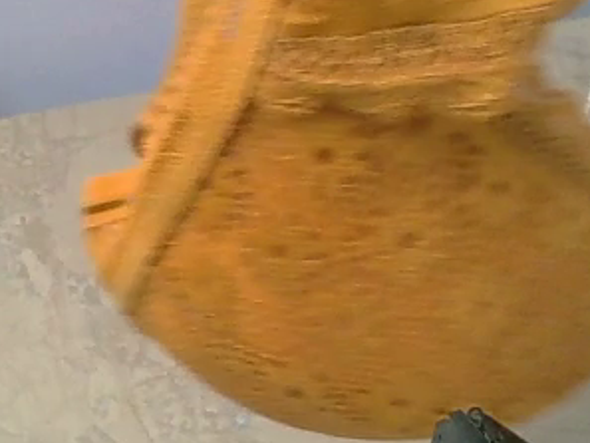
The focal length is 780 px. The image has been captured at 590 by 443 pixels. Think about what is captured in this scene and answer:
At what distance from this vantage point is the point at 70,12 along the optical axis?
0.62 meters

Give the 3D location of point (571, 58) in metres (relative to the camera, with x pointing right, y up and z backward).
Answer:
(0.235, 0.141, -0.705)

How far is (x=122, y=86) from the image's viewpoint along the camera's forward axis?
68.7cm

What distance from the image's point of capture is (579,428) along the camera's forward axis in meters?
0.44

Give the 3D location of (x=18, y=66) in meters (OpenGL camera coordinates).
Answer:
(-0.238, 0.134, -0.641)

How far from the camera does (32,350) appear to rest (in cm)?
45.1

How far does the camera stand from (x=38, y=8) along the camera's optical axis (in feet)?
2.01

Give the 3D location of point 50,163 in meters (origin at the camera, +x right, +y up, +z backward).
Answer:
(-0.187, 0.044, -0.577)

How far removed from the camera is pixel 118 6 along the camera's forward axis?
635 millimetres

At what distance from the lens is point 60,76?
661 mm

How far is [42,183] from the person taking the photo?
0.56 m

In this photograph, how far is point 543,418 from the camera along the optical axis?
17.27 inches
